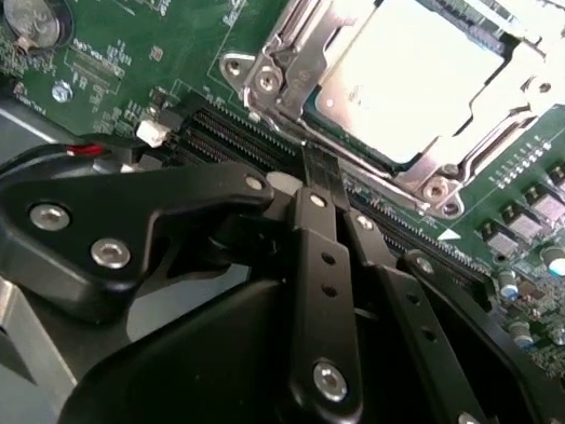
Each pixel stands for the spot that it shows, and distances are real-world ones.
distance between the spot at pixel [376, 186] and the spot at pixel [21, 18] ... 13.6cm.
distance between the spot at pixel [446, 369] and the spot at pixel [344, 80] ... 8.9cm.
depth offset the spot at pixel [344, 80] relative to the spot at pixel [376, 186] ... -2.6cm.
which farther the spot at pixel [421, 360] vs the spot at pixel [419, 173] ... The spot at pixel [419, 173].
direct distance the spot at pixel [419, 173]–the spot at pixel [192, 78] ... 8.5cm.
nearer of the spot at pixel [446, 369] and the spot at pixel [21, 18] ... The spot at pixel [446, 369].
